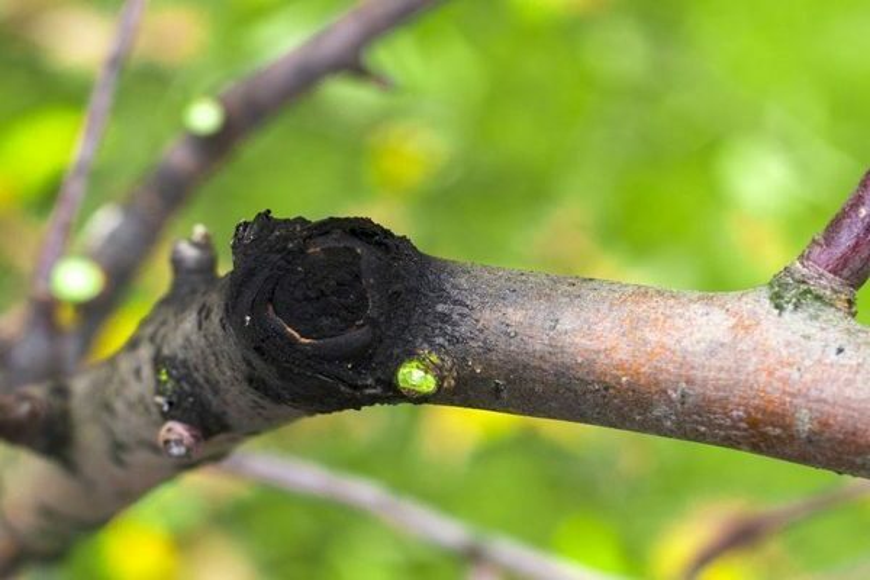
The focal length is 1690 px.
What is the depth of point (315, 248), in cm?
33.6
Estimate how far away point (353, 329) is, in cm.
33.4
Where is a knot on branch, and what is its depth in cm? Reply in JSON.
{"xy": [322, 309], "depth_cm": 33.5}
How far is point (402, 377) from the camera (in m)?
0.335
